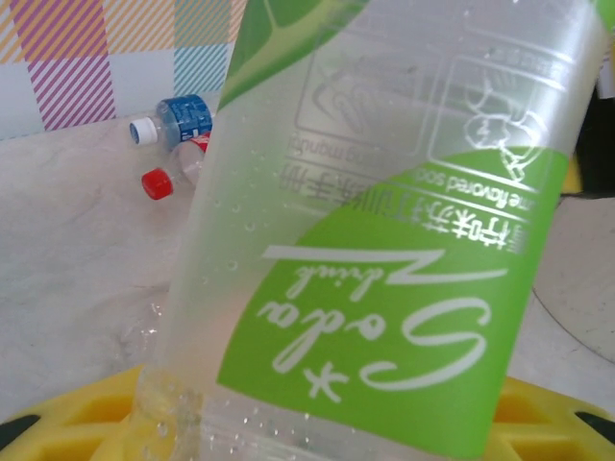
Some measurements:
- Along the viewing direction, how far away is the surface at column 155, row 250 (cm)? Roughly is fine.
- Around 38 cm.
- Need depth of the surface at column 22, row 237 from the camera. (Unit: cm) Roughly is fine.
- 35 cm or so.
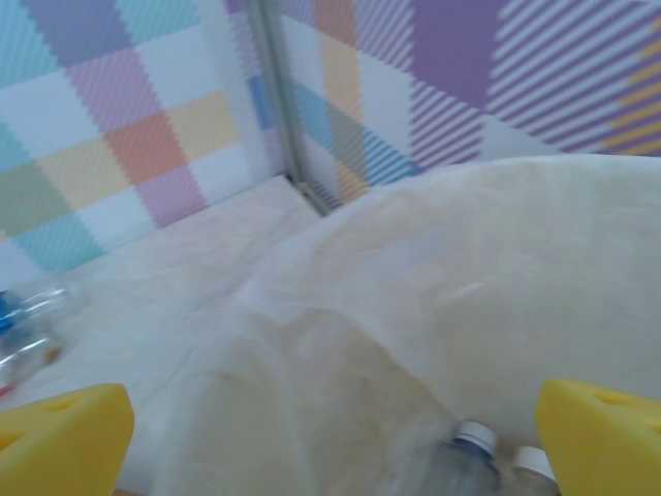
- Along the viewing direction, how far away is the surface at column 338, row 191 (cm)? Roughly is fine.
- Around 64 cm.
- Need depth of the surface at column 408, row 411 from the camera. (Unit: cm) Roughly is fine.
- 29 cm or so.
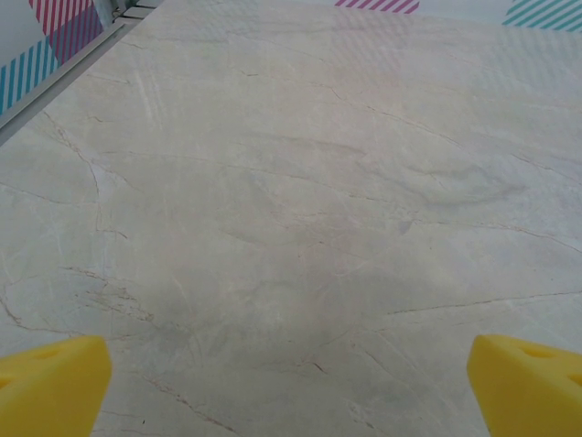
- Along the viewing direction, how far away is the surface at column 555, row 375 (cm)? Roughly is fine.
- Around 7 cm.
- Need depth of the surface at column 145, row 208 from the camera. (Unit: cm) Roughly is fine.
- 20 cm or so.
